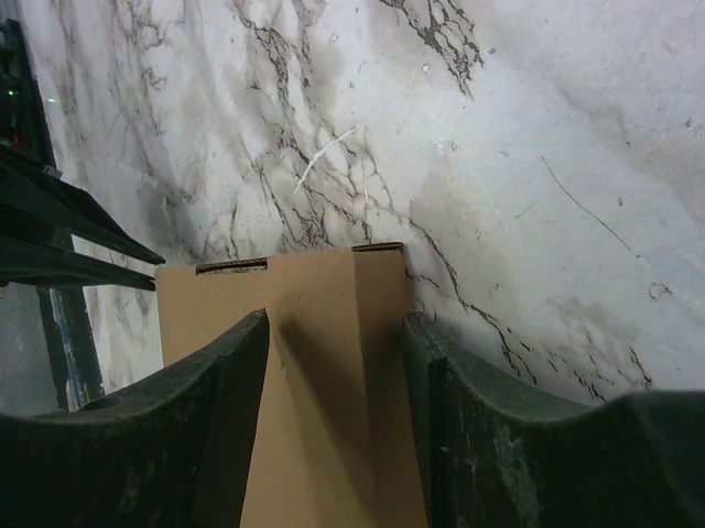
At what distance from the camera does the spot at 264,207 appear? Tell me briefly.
Estimated at 210 mm.
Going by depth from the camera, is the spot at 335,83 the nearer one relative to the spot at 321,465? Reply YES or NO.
NO.
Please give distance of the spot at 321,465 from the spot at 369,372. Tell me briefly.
Around 40 mm, point to point.
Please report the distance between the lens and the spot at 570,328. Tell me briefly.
Its depth is about 124 mm.
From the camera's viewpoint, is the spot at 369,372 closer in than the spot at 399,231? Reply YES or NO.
YES.
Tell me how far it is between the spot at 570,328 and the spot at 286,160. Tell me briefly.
Best guess: 136 mm.
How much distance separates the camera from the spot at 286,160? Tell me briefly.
197 mm or so.
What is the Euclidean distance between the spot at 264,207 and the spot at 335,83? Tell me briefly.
Approximately 67 mm.
